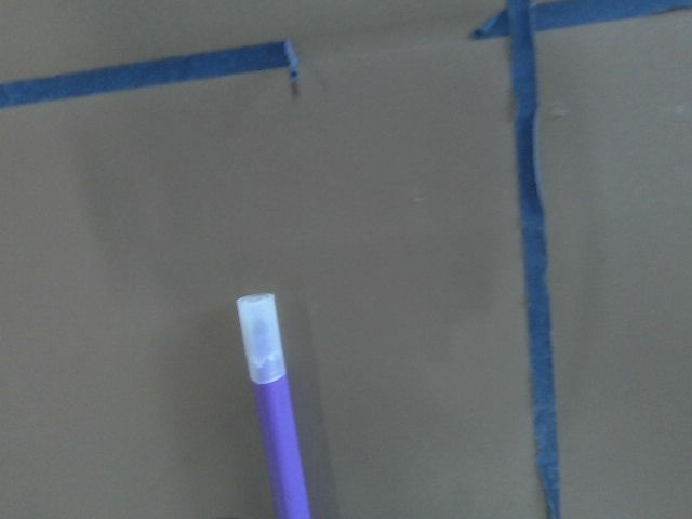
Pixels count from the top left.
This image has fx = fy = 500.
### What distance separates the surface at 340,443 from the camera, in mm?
230

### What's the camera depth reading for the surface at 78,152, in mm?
214

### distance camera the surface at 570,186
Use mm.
204

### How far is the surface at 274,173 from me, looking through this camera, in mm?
210

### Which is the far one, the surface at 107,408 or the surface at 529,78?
surface at 107,408

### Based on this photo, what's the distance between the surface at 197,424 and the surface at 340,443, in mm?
67

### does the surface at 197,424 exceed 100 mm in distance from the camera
Yes

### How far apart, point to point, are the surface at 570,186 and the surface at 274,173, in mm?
122

